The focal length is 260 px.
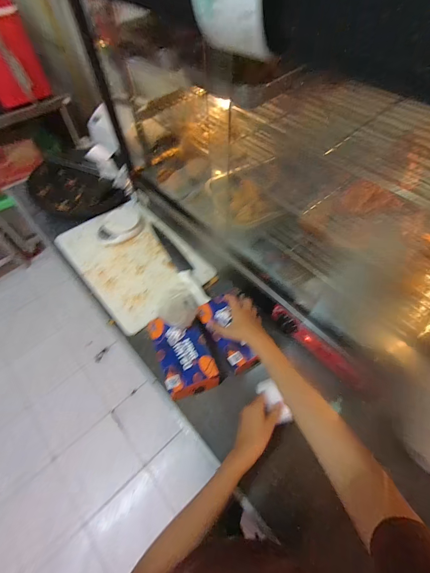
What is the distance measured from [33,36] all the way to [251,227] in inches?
59.54

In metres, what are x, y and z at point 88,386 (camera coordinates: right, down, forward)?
(-0.677, 0.531, 1.378)

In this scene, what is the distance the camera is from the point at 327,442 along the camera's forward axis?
1.142 ft

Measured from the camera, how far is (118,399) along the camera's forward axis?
1342 millimetres

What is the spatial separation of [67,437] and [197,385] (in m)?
1.118

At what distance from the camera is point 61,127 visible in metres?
1.466

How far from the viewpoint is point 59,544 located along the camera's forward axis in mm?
1066

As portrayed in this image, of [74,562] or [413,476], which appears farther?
[74,562]

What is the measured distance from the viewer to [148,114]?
77.2 centimetres

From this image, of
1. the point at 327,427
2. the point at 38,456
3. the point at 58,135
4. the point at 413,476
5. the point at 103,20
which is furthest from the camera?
the point at 58,135

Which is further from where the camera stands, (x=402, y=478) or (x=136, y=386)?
(x=136, y=386)

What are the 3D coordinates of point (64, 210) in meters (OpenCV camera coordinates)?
(-0.515, -0.258, 0.878)

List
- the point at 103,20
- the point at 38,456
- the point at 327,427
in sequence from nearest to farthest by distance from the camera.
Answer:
the point at 327,427, the point at 103,20, the point at 38,456

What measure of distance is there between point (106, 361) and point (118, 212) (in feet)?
2.964

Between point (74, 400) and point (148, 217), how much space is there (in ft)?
3.518

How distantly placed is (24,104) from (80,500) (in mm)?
1926

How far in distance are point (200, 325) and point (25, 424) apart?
4.314 feet

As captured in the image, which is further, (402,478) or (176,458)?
(176,458)

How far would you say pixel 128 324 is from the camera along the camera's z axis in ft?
2.195

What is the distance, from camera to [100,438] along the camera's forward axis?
1250mm

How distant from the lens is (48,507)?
1131 mm

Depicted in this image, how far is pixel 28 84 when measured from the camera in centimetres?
124.8

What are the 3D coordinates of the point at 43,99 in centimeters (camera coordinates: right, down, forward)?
(-88.2, -95.4, 131.9)
